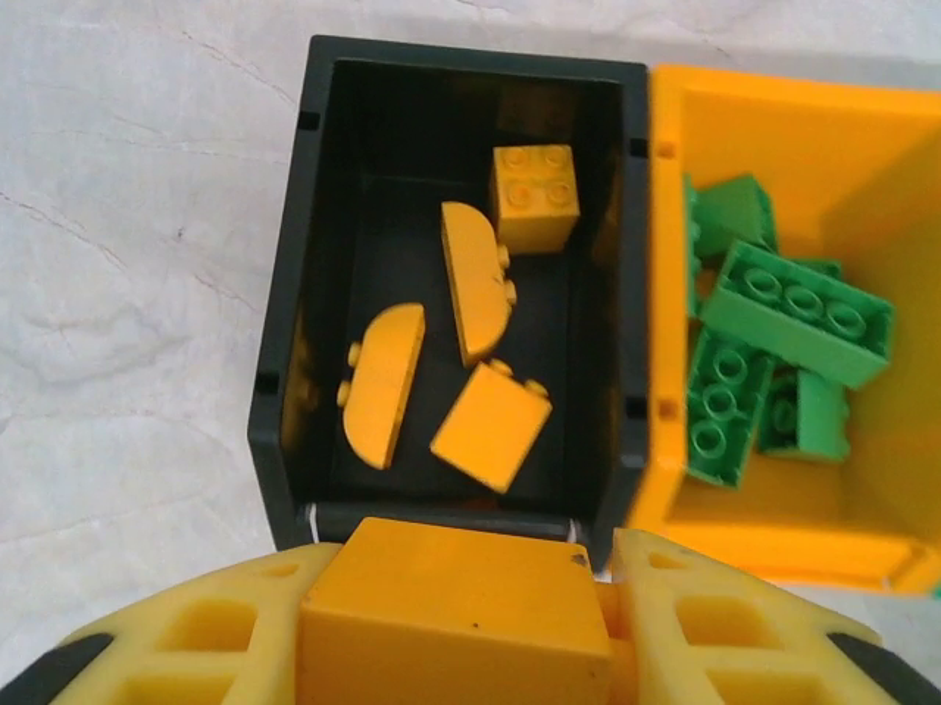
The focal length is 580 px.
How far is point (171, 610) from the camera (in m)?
0.066
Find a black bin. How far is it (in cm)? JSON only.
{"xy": [403, 124], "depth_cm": 23.8}
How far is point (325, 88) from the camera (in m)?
0.199
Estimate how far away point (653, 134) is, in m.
0.201
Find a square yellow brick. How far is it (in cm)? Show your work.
Location: (534, 194)
Edges: (532, 145), (537, 252)
Span in pixels = sqrt((537 - 532)^2 + (252 - 145)^2) = 107 px
True span ≈ 4.7 cm
Depth = focal length * true span / span in pixels = 580 * 4.7 / 107 = 25.5 cm
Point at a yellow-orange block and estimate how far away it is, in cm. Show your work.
Location: (422, 613)
Edges: (302, 611), (600, 611)
Span in pixels = 600 - 302 = 298 px
True span ≈ 3.5 cm
Depth = focal length * true span / span in pixels = 580 * 3.5 / 298 = 6.8 cm
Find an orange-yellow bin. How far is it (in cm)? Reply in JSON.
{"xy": [844, 157], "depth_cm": 24.3}
